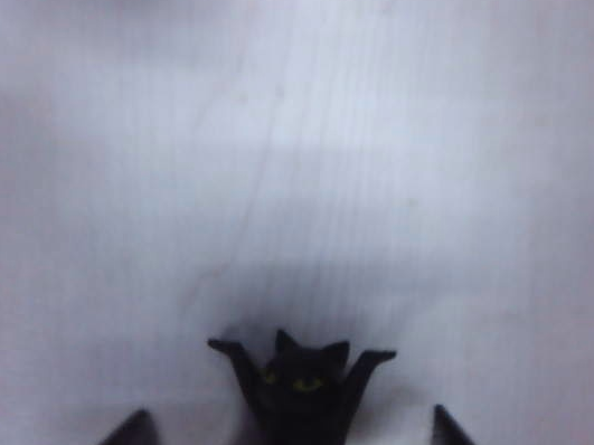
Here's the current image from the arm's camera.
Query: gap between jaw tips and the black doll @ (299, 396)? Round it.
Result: 1 centimetre
